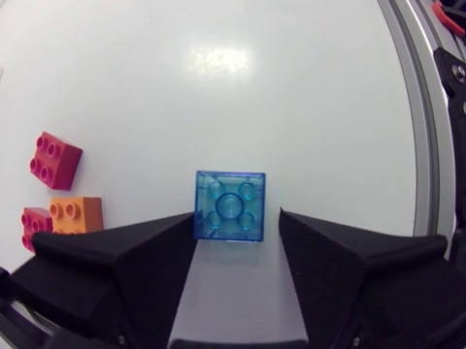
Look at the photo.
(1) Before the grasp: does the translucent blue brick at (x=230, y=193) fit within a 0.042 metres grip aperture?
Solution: yes
